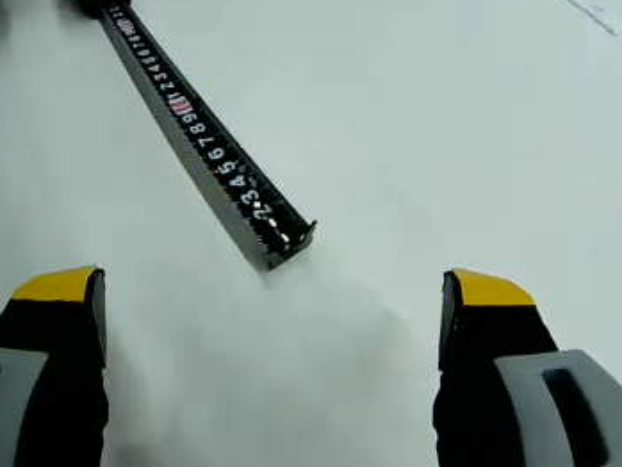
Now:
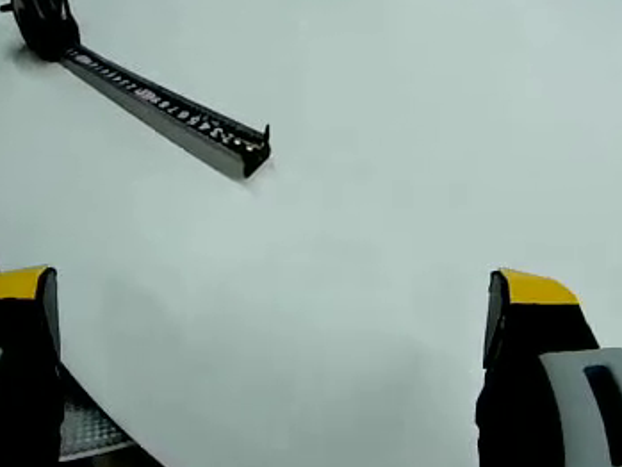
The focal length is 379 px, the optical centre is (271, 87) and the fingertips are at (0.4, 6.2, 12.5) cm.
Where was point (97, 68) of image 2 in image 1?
[136, 45]
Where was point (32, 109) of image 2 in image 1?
[61, 78]
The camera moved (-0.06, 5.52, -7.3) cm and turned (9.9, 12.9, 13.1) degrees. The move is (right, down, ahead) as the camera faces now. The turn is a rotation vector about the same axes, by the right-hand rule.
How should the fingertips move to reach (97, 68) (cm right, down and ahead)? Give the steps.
Same point in image 1: (136, 45)
Lens distortion: large, but it has little effect on this depth
Without the rotation = (136, 45) rotated by (-9.9, -12.9, -13.1) degrees = (30, 155)
Parallax in y = 155 - 68 = 87 px
Pixels from centre = 155 - 87 = 68 px
Depth = (focal length · move down - pixels from centre · move ahead) / parallax = (379 · 5.52 - 68 · (-7.3)) / 87 = (2092.08 - (-496.4)) / 87 = 2588.48 / 87 = 29.8 cm
Right of the camera ≈ -14.8 cm
Down from the camera ≈ -1.6 cm
From the fingertips = (right, down, depth) - fingertips = (-14.8, -1.6, 29.8) - (0.4, 6.2, 12.5) = (-15.2, -7.8, 17.3) cm
Between the fingers? no
